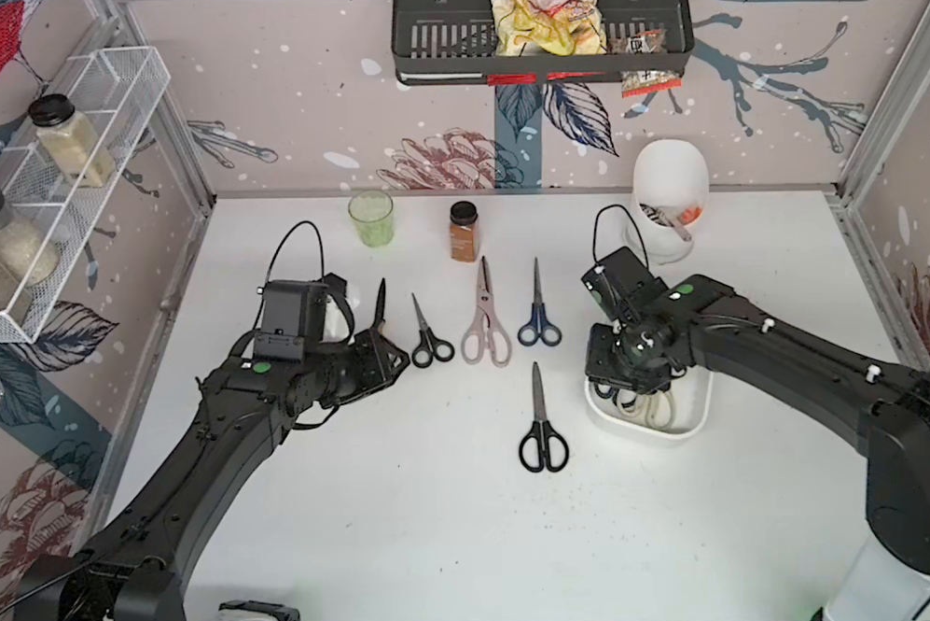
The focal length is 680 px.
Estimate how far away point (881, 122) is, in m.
1.154
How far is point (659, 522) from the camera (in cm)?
87.0
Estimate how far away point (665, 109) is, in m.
1.178
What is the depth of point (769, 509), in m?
0.867
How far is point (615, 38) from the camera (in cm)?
95.0
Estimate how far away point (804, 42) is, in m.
1.082
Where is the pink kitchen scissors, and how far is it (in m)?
(488, 335), 1.038 m
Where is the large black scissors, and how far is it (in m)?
(543, 448), 0.915 m
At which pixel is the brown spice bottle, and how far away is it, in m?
(464, 245), 1.100 m
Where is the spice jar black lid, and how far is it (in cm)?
(62, 128), 74.0 cm
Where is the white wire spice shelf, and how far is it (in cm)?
(2, 283), 64.8 cm
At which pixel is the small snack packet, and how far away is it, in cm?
(634, 81), 91.4 cm
